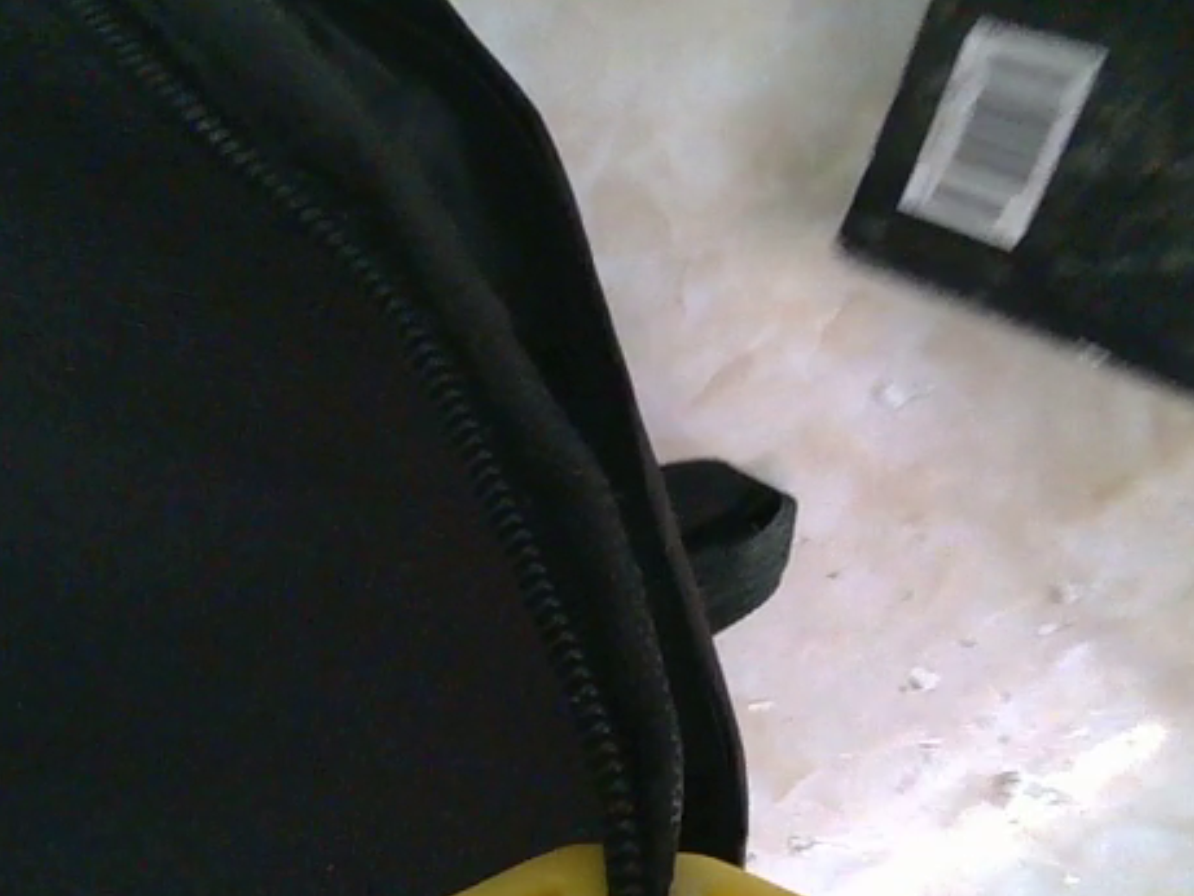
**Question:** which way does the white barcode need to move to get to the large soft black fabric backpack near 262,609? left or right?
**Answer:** Left

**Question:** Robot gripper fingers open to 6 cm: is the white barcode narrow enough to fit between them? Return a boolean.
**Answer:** True

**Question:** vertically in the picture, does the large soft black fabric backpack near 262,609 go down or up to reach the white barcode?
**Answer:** Up

